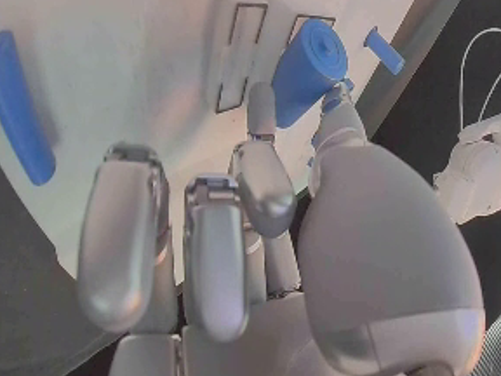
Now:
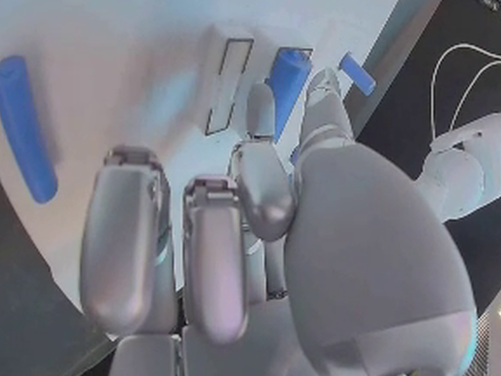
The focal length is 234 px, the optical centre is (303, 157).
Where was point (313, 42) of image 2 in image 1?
[336, 12]
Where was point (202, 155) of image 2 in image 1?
[212, 136]
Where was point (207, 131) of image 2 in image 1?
[218, 109]
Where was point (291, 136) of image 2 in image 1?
[313, 117]
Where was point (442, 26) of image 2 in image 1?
[473, 9]
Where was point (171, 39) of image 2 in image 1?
[173, 6]
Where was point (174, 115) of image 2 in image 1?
[182, 92]
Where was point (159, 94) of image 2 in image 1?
[162, 69]
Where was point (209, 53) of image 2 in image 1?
[218, 22]
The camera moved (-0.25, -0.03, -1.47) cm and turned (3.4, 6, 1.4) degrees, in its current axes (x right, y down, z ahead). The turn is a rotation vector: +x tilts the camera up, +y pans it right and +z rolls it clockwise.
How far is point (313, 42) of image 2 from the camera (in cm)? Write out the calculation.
Same point in image 1: (336, 12)
Lens distortion: too large to triangulate
Depth ≈ 18.5 cm
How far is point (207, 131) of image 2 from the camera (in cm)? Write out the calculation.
Same point in image 1: (218, 109)
Lens distortion: too large to triangulate
Depth ≈ 13.4 cm
